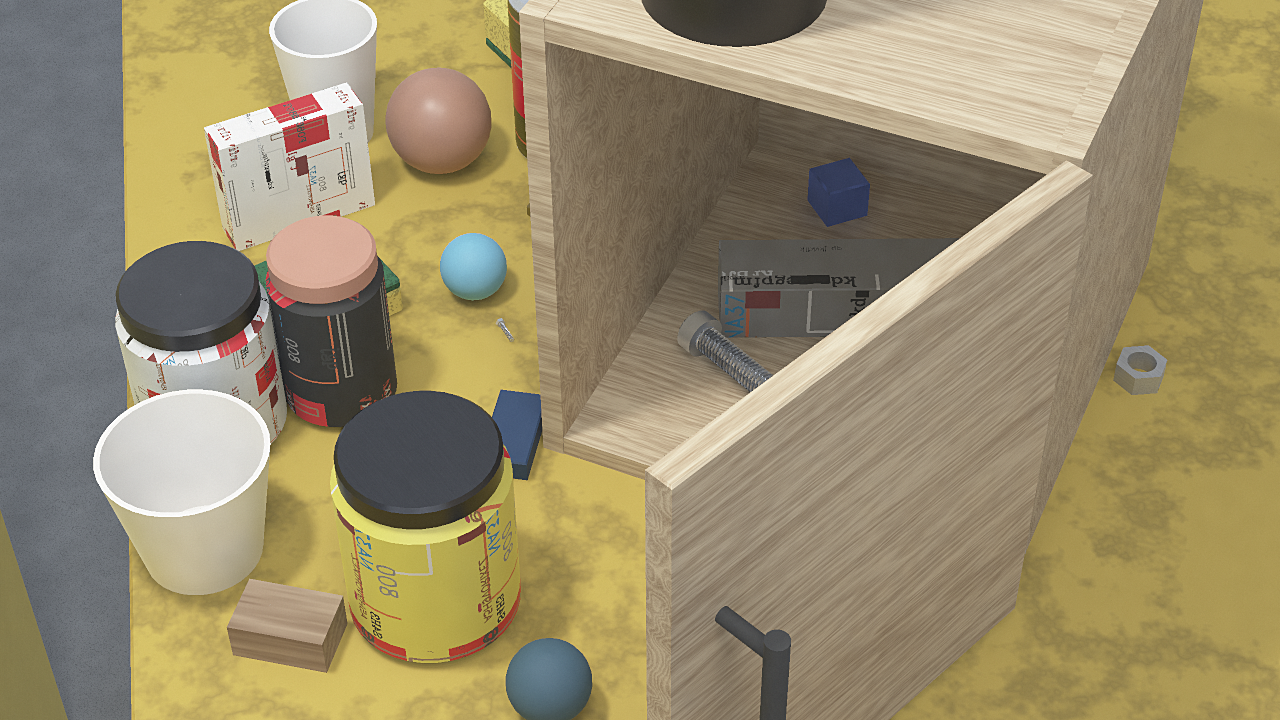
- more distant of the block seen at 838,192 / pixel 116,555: pixel 116,555
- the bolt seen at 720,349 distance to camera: 4.0 ft
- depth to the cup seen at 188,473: 3.8 ft
